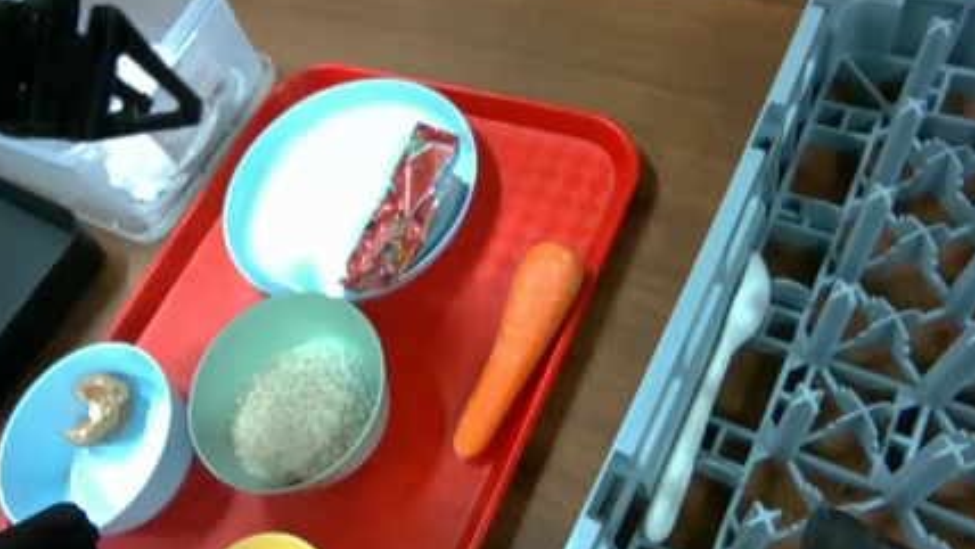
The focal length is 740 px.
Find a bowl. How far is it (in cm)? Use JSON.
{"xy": [117, 477], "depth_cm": 45.7}
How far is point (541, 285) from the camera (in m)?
0.41
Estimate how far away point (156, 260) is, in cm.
52.6
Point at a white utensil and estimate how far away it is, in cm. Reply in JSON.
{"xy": [755, 292], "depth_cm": 37.5}
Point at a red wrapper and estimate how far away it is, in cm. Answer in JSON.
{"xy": [395, 235], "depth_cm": 47.2}
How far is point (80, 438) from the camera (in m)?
0.45
